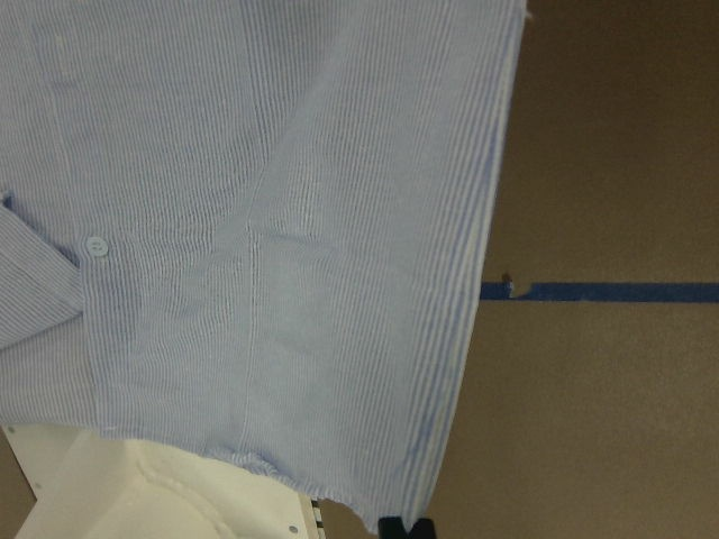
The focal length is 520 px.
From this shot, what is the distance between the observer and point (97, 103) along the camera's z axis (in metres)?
0.263

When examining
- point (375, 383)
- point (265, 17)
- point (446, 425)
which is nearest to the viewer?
point (446, 425)

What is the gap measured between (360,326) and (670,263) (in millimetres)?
145

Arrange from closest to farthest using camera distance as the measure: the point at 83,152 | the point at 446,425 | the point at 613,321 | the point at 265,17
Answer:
the point at 446,425
the point at 265,17
the point at 613,321
the point at 83,152

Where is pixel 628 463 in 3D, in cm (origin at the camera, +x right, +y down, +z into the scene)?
(14.3, 10.4, 27.6)

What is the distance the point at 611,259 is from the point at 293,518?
0.843 feet

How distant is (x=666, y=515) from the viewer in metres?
0.282

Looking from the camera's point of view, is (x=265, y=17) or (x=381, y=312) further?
(x=265, y=17)

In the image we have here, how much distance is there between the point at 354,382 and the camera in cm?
20.2

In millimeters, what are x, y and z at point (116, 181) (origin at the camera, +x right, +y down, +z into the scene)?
(-127, -45, 269)

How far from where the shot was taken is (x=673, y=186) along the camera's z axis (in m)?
0.222

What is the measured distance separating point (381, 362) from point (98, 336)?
17.8 centimetres

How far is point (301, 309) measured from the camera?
23.3 cm

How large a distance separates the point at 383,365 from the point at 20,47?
9.72 inches

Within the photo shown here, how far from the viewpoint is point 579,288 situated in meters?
0.249

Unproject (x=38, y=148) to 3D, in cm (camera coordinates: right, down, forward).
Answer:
(-17.3, -6.4, 27.9)

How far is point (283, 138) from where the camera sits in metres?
0.242

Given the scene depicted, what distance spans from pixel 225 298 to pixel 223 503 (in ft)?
0.572

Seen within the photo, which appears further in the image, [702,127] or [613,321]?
[613,321]

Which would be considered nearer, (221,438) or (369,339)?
(369,339)

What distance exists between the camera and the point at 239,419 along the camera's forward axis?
266 mm

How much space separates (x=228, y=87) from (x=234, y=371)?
14.0 cm

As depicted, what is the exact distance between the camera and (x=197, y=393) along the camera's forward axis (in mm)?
278
